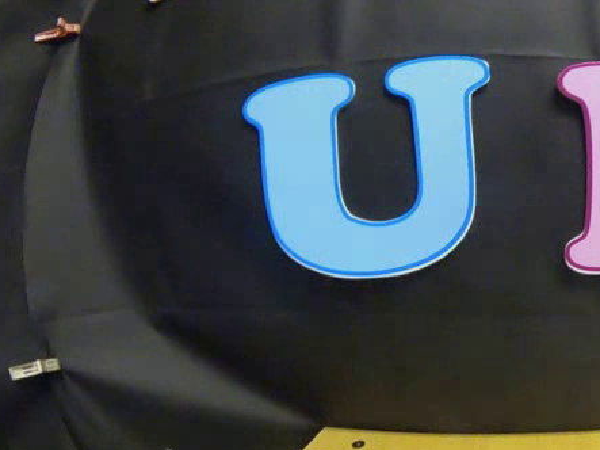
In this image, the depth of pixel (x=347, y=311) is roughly 60.1 cm.
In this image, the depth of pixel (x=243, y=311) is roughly 67.9 cm.
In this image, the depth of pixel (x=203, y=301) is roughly 70.5 cm.
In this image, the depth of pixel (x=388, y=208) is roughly 54.3 cm.
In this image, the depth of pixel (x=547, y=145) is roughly 45.1 cm.
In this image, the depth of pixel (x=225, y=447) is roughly 73.0 cm.
